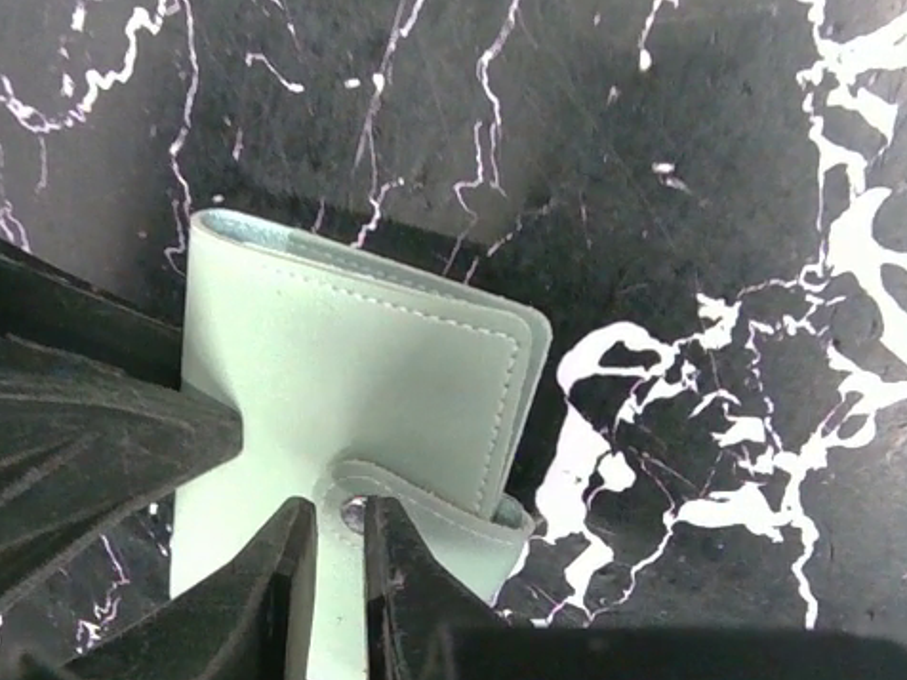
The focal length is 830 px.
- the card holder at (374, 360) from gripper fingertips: 3.0cm
